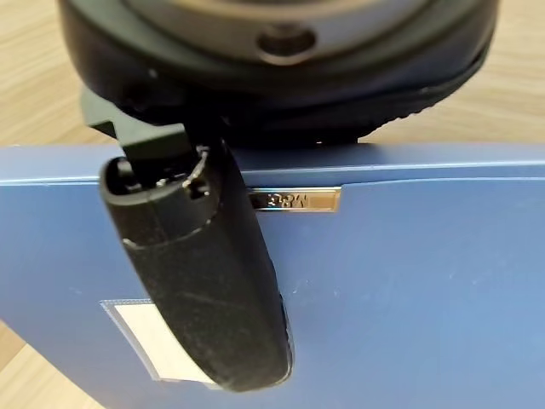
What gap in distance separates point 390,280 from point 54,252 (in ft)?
0.414

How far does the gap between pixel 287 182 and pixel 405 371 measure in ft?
0.372

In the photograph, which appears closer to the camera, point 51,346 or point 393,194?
point 393,194

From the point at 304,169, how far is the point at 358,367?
0.107 meters

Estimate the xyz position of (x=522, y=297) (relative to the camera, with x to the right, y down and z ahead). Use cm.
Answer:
(8.8, 3.0, 9.0)

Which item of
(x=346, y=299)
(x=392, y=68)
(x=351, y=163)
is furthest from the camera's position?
(x=346, y=299)

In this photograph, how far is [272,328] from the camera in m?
0.078

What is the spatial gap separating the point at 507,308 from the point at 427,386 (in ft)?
0.204

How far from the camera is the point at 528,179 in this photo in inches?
2.74

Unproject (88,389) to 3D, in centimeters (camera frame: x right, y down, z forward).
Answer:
(-11.4, 11.0, 16.0)

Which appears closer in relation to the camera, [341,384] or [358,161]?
[358,161]

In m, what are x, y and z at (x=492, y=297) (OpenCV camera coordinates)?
(0.078, 0.030, 0.091)

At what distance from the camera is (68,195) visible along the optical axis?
0.081 meters

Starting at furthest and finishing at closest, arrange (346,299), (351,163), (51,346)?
(51,346) > (346,299) > (351,163)

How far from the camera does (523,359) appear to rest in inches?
4.29

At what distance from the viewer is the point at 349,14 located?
0.043 m

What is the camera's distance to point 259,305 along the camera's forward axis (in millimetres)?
73

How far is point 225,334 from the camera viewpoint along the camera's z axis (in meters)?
0.075

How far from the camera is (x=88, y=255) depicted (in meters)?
0.098

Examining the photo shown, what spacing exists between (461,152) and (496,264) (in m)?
0.041

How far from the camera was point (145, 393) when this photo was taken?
0.158 meters

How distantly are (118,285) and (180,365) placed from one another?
6.6 cm
